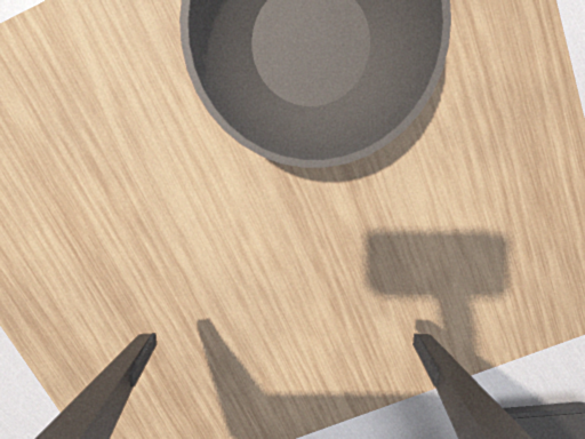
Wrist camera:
> What distance separates the bowl at (x=314, y=71) from the camera (centimeters)? Round it.
19 centimeters
> Now determine: the point at (x=214, y=357) or the point at (x=104, y=130), which is farther from the camera?
the point at (x=214, y=357)
> Distance of the point at (x=344, y=351) from the lens (centimeters)? Round it.
23 centimeters
> How far does the point at (x=414, y=150) lie from the point of view of this shot (centimeters)? Round it.
20 centimeters
> what depth is the point at (x=455, y=32) at
Use centimeters. Round it.
19 centimeters
> So how far away from us is the point at (x=458, y=122) in this picture (centimeters)? Round it.
20 centimeters
